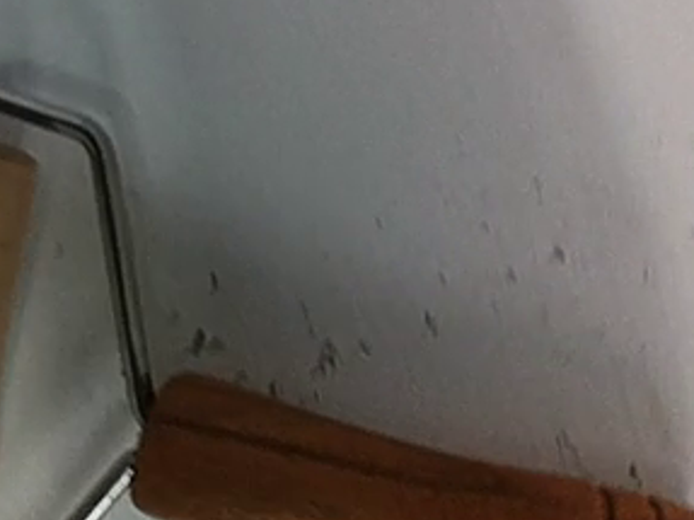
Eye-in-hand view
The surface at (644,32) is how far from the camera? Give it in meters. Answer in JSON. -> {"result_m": 0.156}
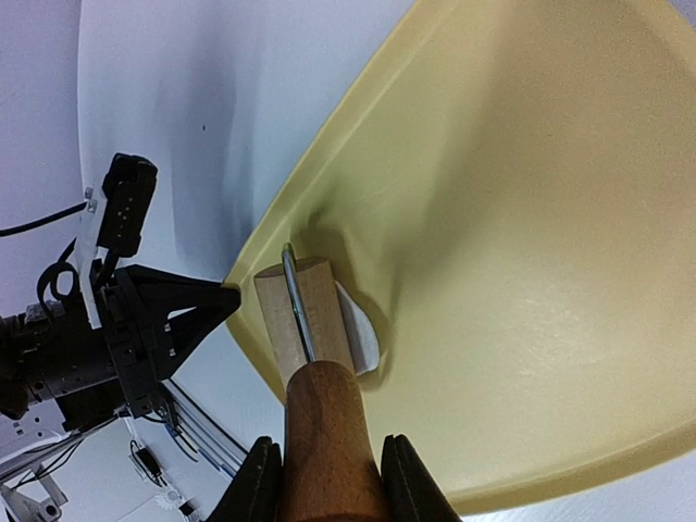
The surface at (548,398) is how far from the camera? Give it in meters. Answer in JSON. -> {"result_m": 0.145}
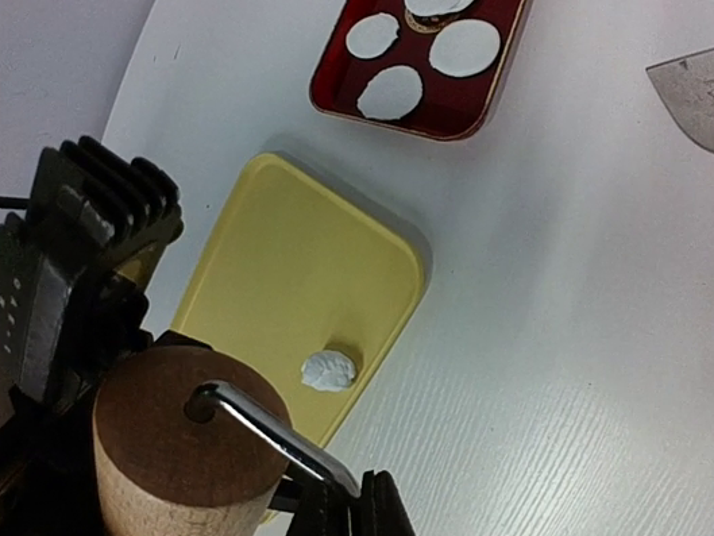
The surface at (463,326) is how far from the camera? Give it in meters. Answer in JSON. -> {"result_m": 0.315}
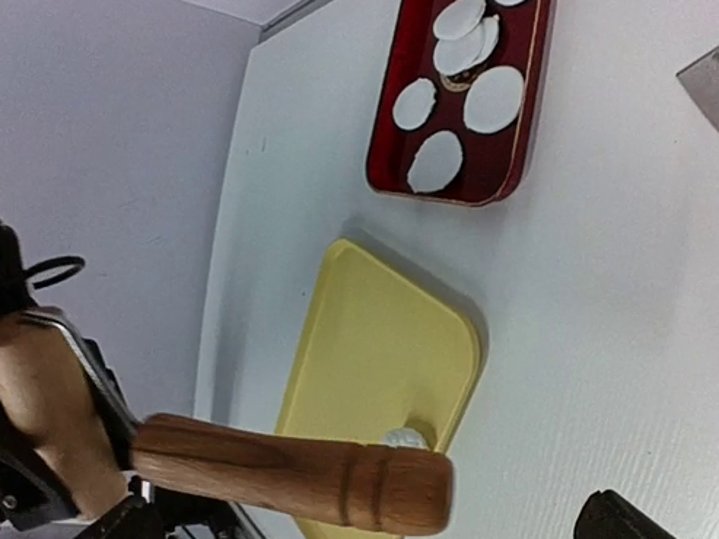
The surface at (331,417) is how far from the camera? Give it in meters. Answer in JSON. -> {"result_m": 0.485}
